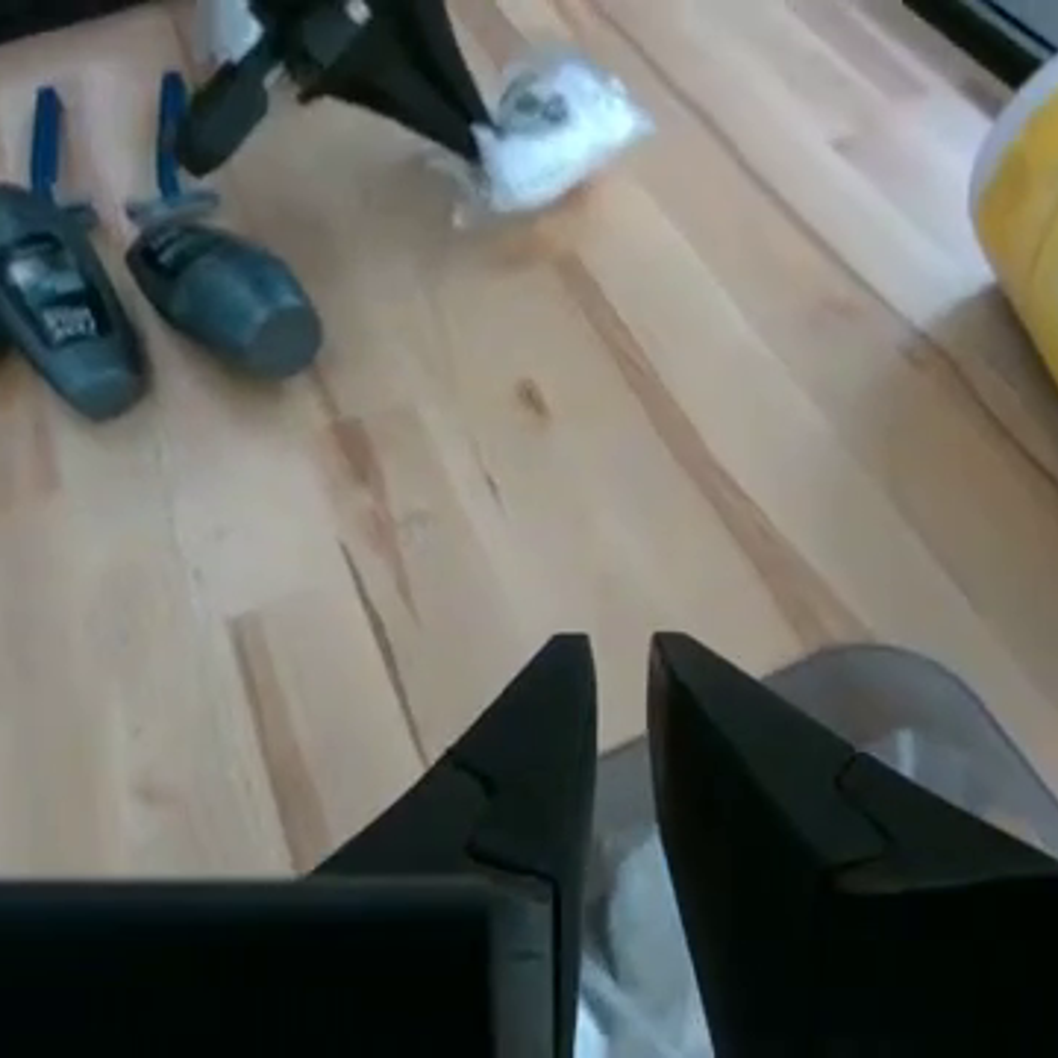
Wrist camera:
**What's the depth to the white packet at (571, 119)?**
Approximately 40.6cm.

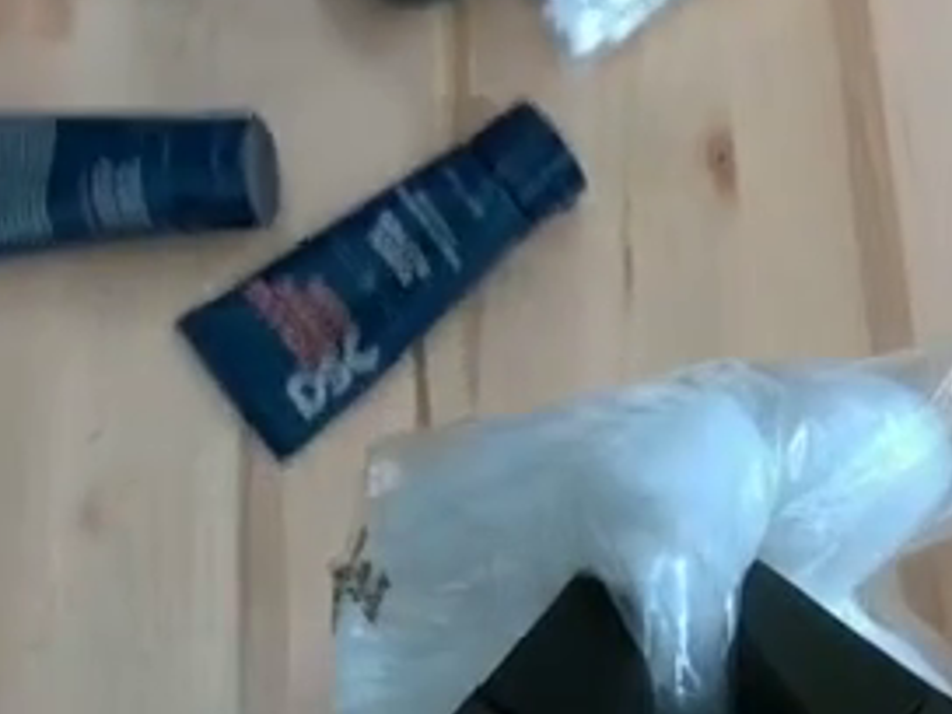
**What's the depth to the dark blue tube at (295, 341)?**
Approximately 28.0cm.

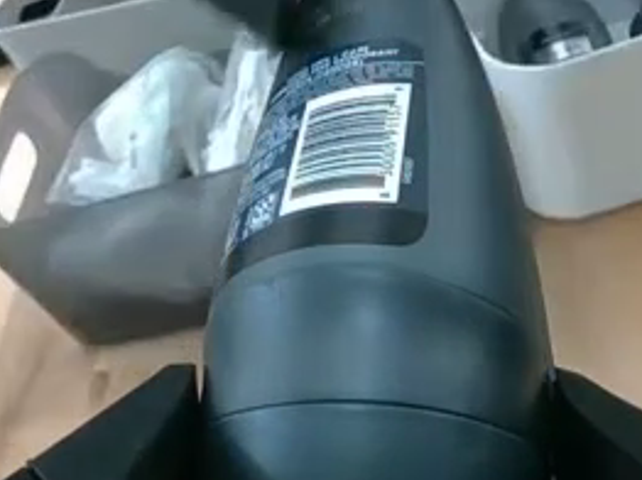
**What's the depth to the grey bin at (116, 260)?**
Approximately 32.0cm.

